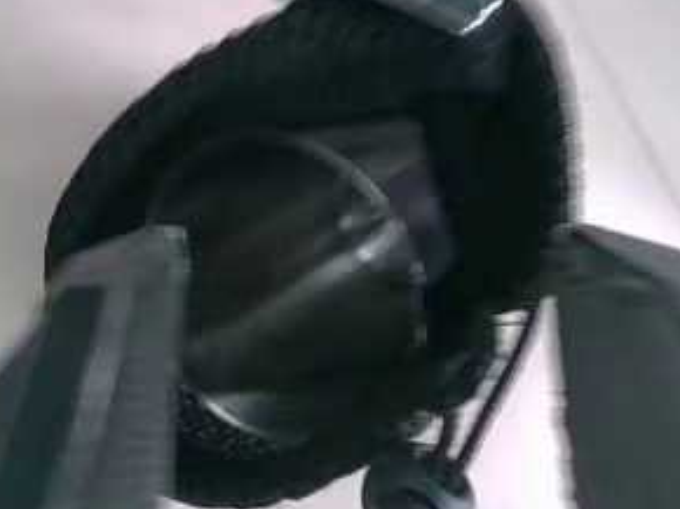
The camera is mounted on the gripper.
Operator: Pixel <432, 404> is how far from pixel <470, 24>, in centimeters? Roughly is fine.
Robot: Around 6 centimeters
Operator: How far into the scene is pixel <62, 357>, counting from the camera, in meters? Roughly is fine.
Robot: Around 0.07 meters
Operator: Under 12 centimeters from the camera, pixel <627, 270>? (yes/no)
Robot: Yes
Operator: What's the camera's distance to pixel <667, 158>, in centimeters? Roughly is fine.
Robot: Around 34 centimeters
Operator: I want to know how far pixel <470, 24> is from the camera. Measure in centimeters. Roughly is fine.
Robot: Around 12 centimeters
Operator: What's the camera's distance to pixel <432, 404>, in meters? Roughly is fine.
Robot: Around 0.14 meters
